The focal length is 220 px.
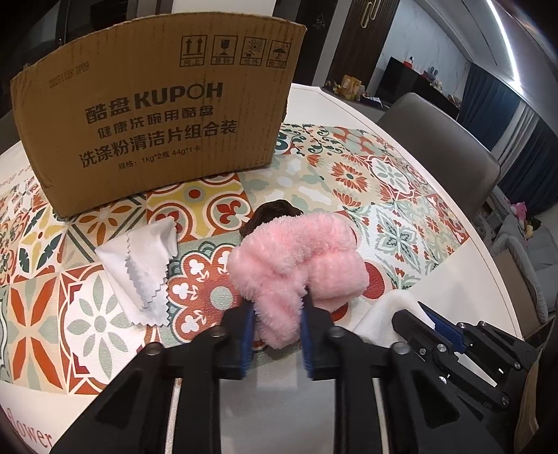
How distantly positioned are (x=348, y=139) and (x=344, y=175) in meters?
0.126

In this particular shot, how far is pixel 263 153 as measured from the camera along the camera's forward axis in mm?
201

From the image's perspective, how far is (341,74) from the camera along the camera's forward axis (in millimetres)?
1901

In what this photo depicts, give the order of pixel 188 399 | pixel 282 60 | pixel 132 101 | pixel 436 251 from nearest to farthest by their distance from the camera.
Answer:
1. pixel 188 399
2. pixel 132 101
3. pixel 282 60
4. pixel 436 251

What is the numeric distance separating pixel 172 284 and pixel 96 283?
0.209 feet

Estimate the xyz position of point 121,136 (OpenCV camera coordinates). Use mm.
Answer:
(-114, -74, 114)

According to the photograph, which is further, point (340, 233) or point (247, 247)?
point (340, 233)

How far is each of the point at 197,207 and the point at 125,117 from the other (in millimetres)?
98

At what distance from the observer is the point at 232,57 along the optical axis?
108 millimetres

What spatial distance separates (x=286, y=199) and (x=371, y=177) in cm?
14.3

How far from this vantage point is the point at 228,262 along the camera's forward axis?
0.360ft

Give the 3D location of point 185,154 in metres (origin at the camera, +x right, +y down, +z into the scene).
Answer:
(-0.077, -0.070, 0.160)

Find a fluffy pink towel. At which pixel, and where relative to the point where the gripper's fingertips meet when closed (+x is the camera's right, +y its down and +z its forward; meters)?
[296,258], offset (0.011, -0.024, -0.020)

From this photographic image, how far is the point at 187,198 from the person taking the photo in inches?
6.93

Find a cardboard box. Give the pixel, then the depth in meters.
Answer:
(156, 122), 0.122 meters

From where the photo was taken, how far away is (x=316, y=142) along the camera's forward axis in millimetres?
287

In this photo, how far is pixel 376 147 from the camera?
340 mm

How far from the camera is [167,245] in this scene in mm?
135

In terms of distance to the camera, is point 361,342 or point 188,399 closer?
point 188,399
